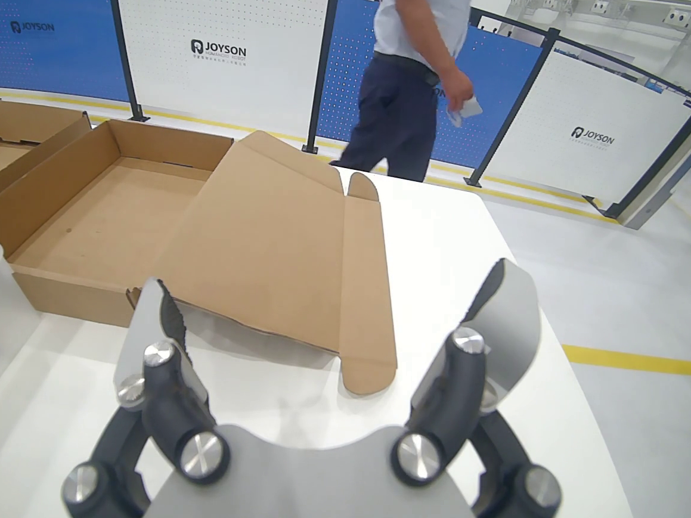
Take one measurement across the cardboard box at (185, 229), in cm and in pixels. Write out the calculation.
Real span ~ 48.3 cm
Edges: (12, 184), (388, 283)
Span in the image = sqrt((388 - 12)**2 + (283 - 184)**2) = 389 px
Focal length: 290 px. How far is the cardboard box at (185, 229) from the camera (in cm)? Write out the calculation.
Depth = focal length * real span / span in the image = 290 * 48.3 / 389 = 36.0 cm
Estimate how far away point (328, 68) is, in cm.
203.4
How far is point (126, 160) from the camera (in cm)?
48.4
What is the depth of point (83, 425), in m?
0.224
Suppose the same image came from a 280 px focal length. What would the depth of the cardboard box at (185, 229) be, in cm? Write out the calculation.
Depth = focal length * real span / span in the image = 280 * 48.3 / 389 = 34.8 cm
